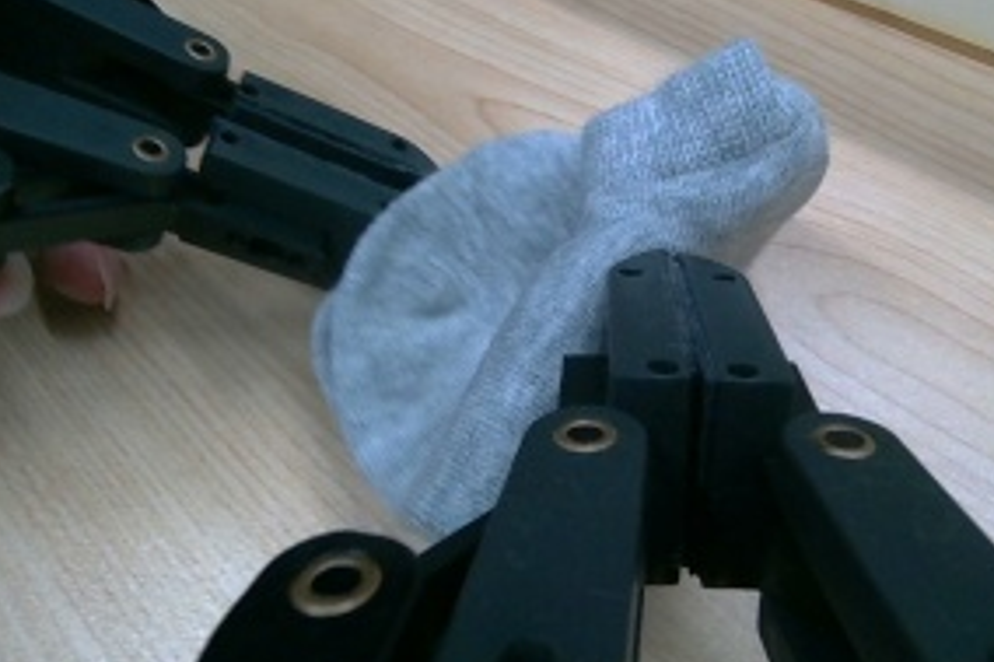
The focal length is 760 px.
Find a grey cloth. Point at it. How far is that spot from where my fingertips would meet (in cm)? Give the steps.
Where the fingertips would meet: at (667, 349), depth ≈ 11.2 cm
Grey cloth: at (463, 306), depth ≈ 10.9 cm
Ahead = object depth − fingertip depth = 10.9 − 11.2 = -0.3 cm
Right of the fingertips ≈ -2.9 cm
Down from the fingertips ≈ -0.6 cm
Distance = √(ahead² + right² + down²) = √((-0.3)² + (-2.9)² + (-0.6)²) = 3.0 cm
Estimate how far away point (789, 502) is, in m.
0.068
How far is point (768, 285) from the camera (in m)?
0.150
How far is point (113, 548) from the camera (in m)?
0.128
